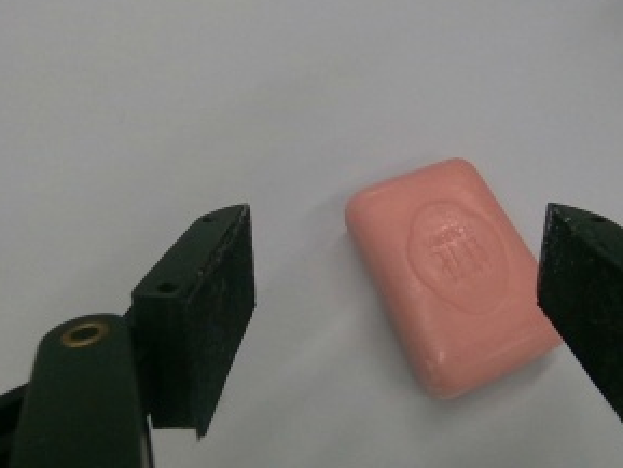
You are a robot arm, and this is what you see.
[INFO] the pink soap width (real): 5 cm.
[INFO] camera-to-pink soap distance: 16 cm.
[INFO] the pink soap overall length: 8 cm.
